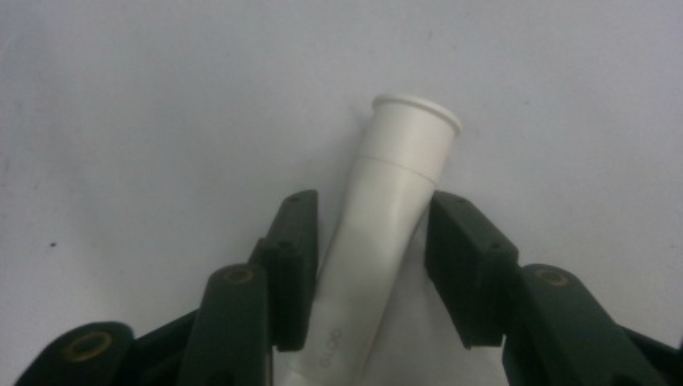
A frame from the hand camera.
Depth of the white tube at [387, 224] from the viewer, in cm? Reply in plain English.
From the viewpoint of this photo, the white tube at [387, 224] is 9.3 cm away.
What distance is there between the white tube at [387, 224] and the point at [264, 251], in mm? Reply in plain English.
Measured point to point, the white tube at [387, 224] and the point at [264, 251] are 36 mm apart.
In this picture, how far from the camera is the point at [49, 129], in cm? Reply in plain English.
The distance between the lens and the point at [49, 129] is 13.0 cm.
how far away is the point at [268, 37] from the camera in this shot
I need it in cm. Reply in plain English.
The distance between the lens and the point at [268, 37] is 12.7 cm.
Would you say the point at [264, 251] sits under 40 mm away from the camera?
No
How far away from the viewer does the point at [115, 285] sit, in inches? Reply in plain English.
The estimated depth of the point at [115, 285] from the camera is 4.7 in.
